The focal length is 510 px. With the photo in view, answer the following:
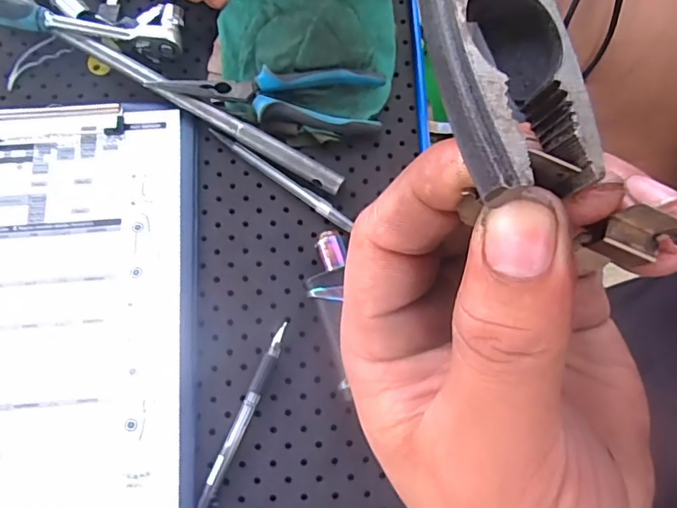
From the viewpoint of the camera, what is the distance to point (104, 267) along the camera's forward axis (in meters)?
0.396

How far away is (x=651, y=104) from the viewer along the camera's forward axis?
0.221 metres

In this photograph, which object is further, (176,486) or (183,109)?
(183,109)

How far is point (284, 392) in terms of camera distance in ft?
1.250

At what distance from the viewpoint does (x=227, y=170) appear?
0.427 meters

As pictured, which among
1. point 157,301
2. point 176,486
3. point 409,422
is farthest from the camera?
point 157,301

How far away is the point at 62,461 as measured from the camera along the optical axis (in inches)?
13.96

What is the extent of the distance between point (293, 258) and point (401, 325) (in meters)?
0.282

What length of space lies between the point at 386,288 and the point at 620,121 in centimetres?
16.5

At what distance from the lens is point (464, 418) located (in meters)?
0.106

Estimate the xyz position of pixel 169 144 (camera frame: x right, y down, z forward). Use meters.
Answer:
(-0.141, -0.091, 0.424)

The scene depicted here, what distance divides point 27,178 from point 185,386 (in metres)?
0.214

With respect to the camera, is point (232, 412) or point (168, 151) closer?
point (232, 412)

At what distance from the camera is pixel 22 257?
0.395 m

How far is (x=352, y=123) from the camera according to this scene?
1.377ft

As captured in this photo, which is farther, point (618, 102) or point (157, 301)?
point (157, 301)

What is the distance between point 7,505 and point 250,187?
0.279 meters

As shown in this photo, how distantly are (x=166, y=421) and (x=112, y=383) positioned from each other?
0.159 ft

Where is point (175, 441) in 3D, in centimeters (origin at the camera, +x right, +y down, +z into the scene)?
(-11.5, 13.2, 36.5)

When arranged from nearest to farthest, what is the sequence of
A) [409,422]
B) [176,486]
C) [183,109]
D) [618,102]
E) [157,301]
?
[409,422] < [618,102] < [176,486] < [157,301] < [183,109]

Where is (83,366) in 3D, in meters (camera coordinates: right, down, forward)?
(-0.186, 0.082, 0.374)

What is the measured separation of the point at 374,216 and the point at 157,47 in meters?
0.392

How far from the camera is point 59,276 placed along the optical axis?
15.46 inches
